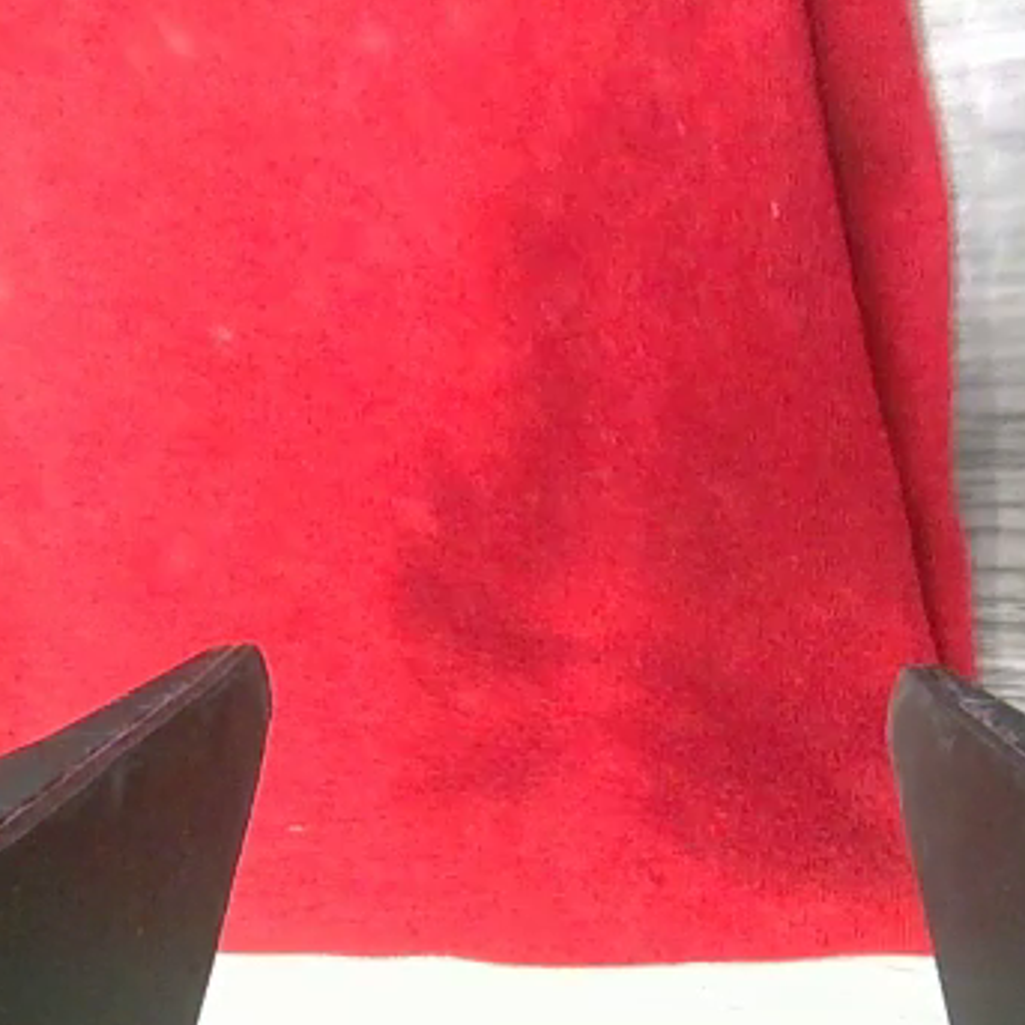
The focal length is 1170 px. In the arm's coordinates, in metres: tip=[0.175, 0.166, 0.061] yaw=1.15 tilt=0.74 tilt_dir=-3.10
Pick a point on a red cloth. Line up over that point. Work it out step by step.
Red cloth: at (381, 258)
Spot straight below the gripper: (661, 622)
Error right in the picture ≈ -0.048 m
Error up in the picture ≈ 0.054 m
Picture right, in the arm's axes = (cos(yaw), sin(yaw)) = (cos(1.15), sin(1.15)) = (0.408, 0.913)
Picture up, in the arm's axes = (-sin(yaw), cos(yaw)) = (-0.913, 0.408)
Move = error right × picture right + error up × picture up = -0.048 × (0.408, 0.913) + 0.054 × (-0.913, 0.408) = (-0.069, -0.022) m
New position = tip + move = (0.175, 0.166) + (-0.069, -0.022) = (0.106, 0.144) m
Distance to move = √((-0.069)² + (-0.022)²) = 0.072 m
Already lined up (within 0.02 m)? 0.072 ≥ 0.02, so no
